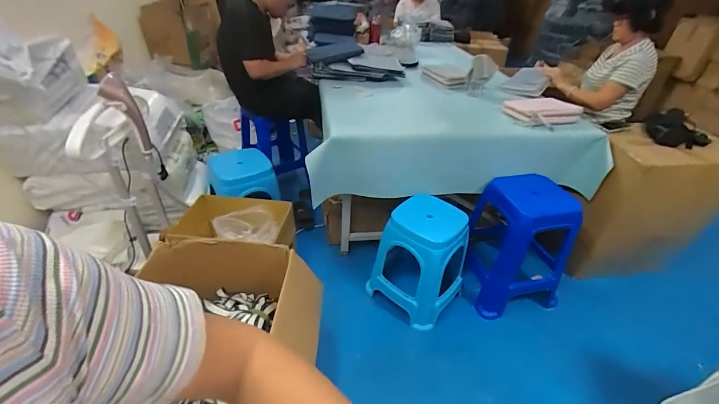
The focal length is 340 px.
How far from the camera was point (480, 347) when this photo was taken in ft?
4.654

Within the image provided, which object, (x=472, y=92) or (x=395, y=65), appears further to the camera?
(x=395, y=65)

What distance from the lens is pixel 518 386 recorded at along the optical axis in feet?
4.411

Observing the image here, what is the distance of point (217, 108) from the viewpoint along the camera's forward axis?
2451mm

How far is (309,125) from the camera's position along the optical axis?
289.6 cm

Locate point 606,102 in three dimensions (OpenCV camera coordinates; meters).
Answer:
(1.206, -0.484, 1.645)

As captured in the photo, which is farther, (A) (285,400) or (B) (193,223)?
(B) (193,223)

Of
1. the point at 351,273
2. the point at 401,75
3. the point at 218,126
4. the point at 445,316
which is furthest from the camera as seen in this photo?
the point at 218,126

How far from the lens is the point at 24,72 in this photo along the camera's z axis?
103.5 cm

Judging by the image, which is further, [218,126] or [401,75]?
[218,126]

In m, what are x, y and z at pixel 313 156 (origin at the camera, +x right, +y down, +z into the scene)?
(-0.179, -0.179, 1.309)

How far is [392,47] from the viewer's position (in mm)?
2236

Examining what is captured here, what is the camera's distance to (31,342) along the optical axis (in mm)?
158

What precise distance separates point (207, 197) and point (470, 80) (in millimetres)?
1371

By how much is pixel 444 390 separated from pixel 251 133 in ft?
6.357

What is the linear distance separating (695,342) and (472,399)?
904mm

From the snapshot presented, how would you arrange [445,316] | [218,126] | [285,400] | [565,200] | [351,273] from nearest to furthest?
[285,400]
[565,200]
[445,316]
[351,273]
[218,126]

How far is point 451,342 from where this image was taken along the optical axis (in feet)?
4.696

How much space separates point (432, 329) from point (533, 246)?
549 mm

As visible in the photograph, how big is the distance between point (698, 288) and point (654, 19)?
3.876 feet

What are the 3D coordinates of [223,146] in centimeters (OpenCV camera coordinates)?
(-100.5, -40.8, 249.7)

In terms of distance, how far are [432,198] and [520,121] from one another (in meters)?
0.498

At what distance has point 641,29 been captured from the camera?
1.552 m
